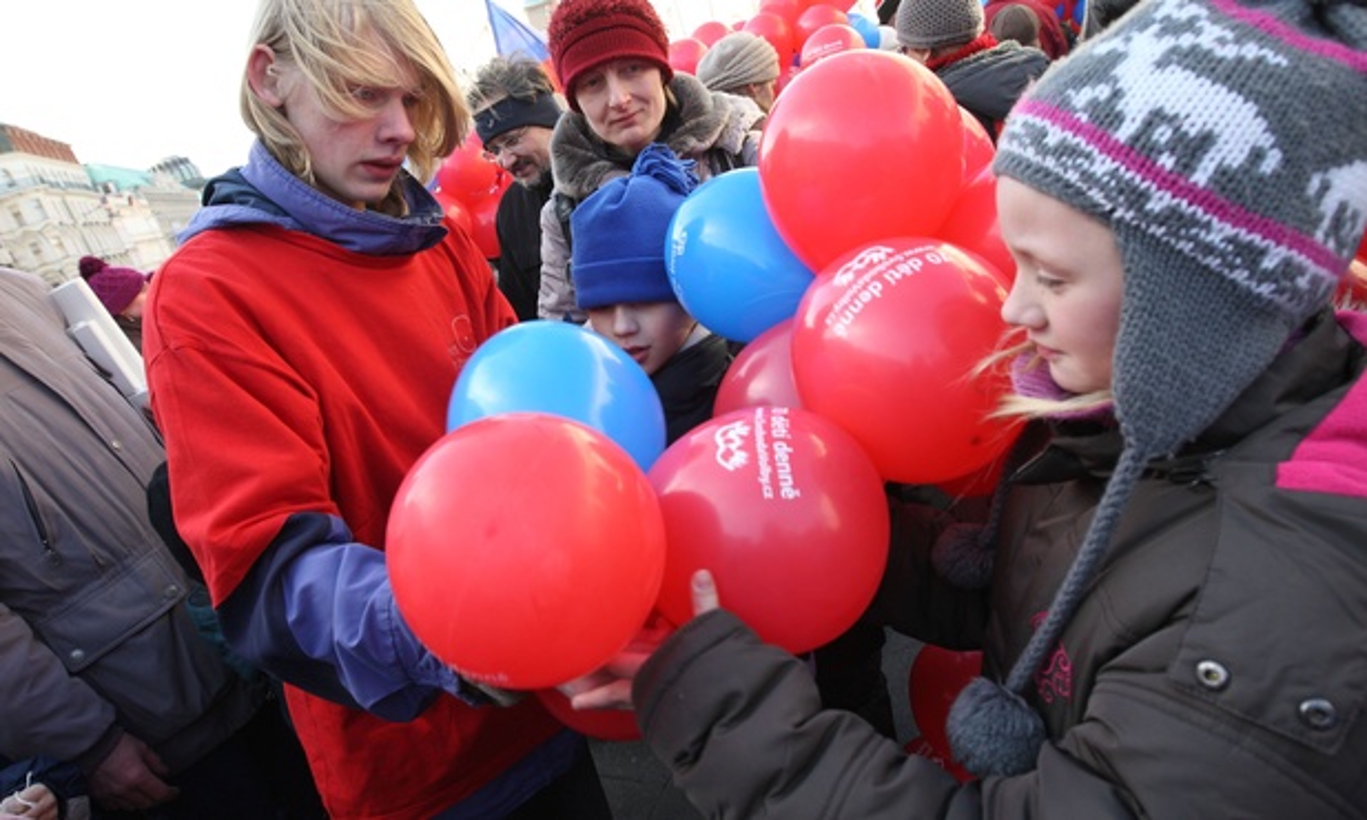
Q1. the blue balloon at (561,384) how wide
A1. 21.0 cm

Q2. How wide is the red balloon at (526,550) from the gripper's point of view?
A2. 20.6 cm

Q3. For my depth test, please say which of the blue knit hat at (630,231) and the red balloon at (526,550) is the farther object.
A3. the blue knit hat

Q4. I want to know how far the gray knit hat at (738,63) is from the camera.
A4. 252.0 cm

